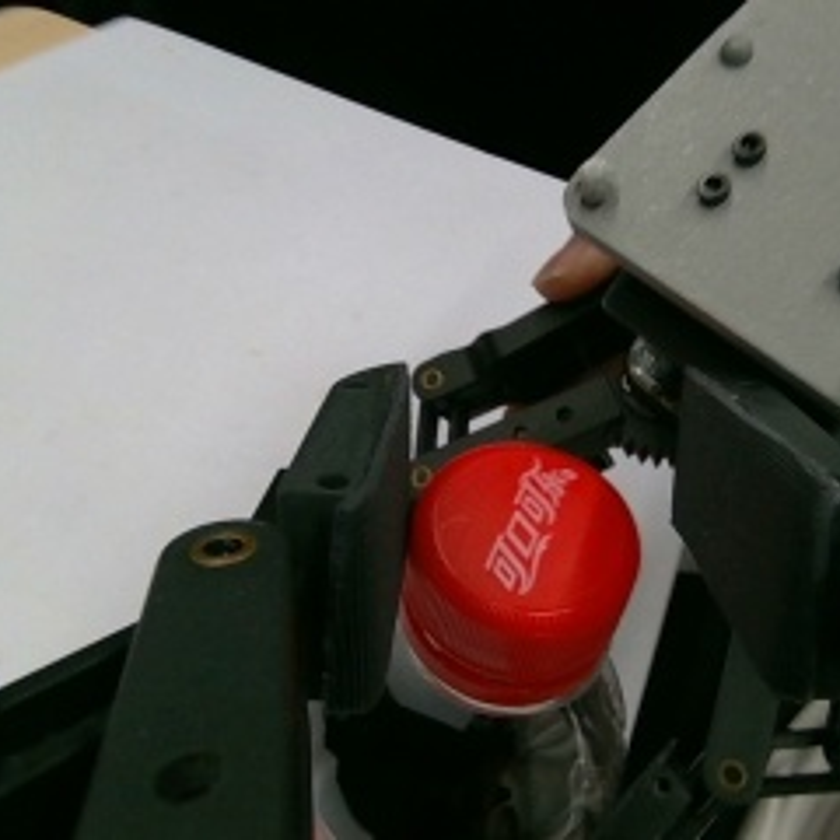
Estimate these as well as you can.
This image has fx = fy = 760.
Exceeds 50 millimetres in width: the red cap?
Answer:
No
